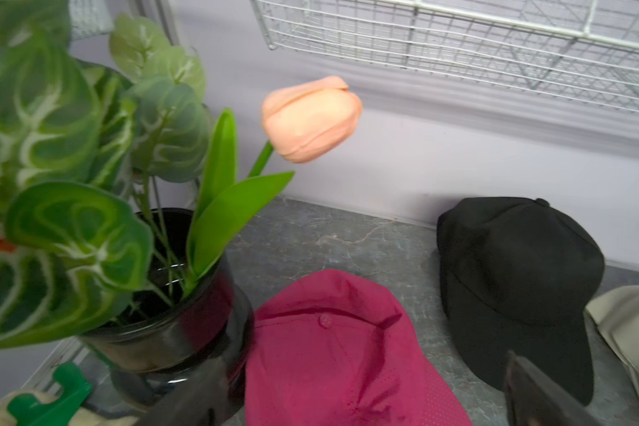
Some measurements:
If the hot pink fabric cap at (351, 403) were pushed straight toward the black cap at (522, 263), which way would it move from the camera's view, right or left?
Answer:
right
If x runs from the photo's left edge rightward, is the hot pink fabric cap at (351, 403)'s x minus the black cap at (522, 263)'s x positive?
Answer:
no
If you cropped rows off the bottom of the photo one at a time, which of the black cap at (522, 263) or the hot pink fabric cap at (351, 403) would disappear first?
Answer:
the hot pink fabric cap
